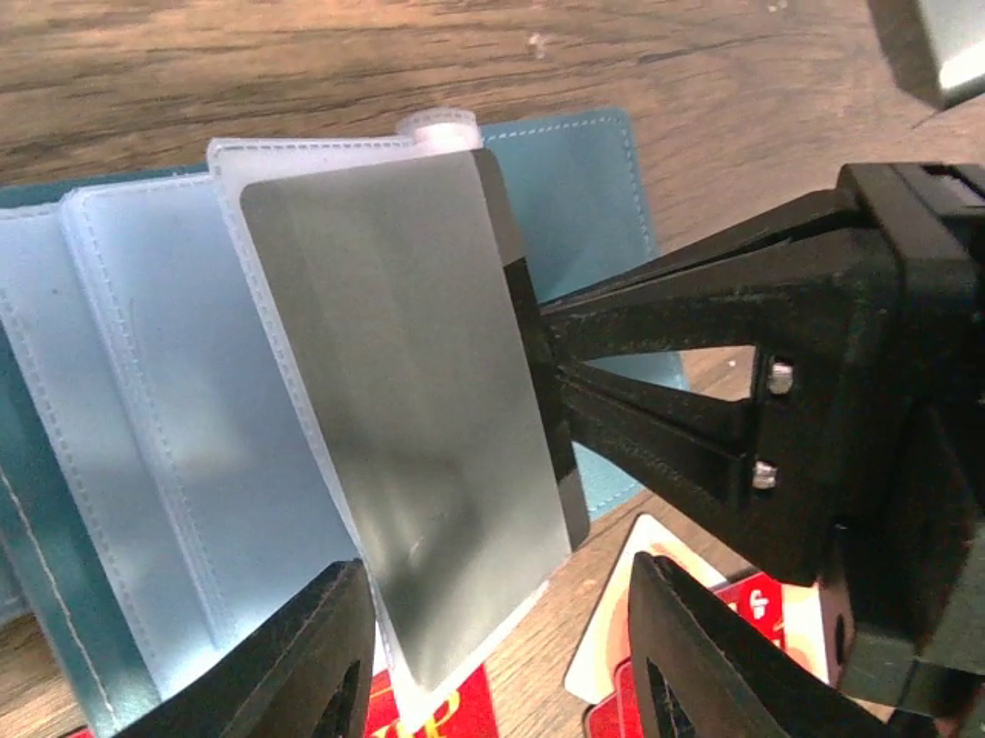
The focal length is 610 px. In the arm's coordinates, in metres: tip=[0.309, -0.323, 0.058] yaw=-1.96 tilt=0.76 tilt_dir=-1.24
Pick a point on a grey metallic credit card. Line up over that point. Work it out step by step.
Grey metallic credit card: at (400, 415)
Going straight down, the gripper lands at: (459, 574)
Gap right in the picture ≈ -0.013 m
Gap up in the picture ≈ 0.028 m
Picture right, in the arm's axes = (cos(yaw), sin(yaw)) = (cos(-1.96), sin(-1.96)) = (-0.379, -0.925)
Picture up, in the arm's axes = (-sin(yaw), cos(yaw)) = (0.925, -0.379)
Move = gap right × picture right + gap up × picture up = -0.013 × (-0.379, -0.925) + 0.028 × (0.925, -0.379) = (0.031, 0.001) m
Goal = tip + move = (0.309, -0.323) + (0.031, 0.001) = (0.340, -0.322) m
Distance to move = √(0.031² + 0.001²) = 0.031 m
Already lined up (within 0.02 m)? 0.031 ≥ 0.02, so no
